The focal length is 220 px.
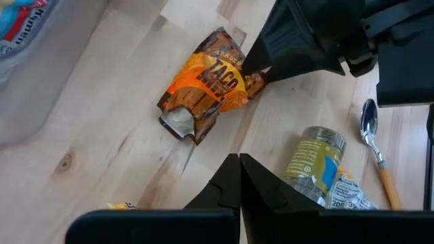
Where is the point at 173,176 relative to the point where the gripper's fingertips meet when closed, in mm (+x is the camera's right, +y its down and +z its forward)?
(-49, 26, 79)

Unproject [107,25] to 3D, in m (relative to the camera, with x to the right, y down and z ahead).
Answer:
(-0.096, -0.085, 0.188)

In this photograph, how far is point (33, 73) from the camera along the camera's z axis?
6.30 inches

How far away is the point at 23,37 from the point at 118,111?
0.07 metres

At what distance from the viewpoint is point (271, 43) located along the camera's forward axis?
0.17m

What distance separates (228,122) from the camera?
219 mm

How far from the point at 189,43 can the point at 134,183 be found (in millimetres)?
139

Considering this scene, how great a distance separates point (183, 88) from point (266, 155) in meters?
0.11

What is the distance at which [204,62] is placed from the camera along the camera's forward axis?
0.20 metres

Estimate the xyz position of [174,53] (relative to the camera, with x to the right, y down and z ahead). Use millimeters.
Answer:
(-42, -67, 208)

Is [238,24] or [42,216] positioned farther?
[238,24]

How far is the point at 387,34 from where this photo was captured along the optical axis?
0.485 feet

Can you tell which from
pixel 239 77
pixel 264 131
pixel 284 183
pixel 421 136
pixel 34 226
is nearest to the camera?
pixel 284 183

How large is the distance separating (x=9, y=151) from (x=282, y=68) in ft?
0.79

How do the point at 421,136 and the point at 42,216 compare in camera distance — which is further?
the point at 421,136

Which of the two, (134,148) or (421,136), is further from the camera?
(421,136)

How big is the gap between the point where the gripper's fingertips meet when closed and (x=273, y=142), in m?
0.14

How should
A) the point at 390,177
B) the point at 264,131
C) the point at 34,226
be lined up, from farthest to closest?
1. the point at 390,177
2. the point at 264,131
3. the point at 34,226

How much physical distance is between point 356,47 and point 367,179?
0.20m

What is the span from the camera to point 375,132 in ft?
1.03

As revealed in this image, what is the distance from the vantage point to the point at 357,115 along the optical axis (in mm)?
303

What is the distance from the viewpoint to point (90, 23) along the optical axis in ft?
0.60

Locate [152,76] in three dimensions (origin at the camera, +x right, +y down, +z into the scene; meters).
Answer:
(-0.059, -0.043, 0.196)

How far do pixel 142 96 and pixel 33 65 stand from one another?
79mm

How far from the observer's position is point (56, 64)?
0.17 m

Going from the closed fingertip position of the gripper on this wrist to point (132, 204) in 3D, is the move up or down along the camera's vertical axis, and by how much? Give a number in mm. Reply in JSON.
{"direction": "down", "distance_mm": 44}

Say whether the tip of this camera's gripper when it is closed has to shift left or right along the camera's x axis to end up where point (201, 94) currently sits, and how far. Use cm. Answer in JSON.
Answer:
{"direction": "left", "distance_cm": 2.4}
